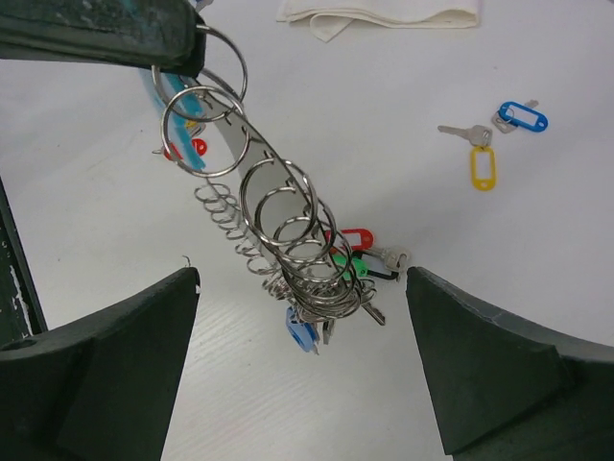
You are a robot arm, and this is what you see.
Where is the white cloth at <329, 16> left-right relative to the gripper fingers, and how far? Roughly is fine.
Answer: 0.03 meters right
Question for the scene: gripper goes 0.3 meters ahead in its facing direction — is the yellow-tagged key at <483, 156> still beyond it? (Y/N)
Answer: N
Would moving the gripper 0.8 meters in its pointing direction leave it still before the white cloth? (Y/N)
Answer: N
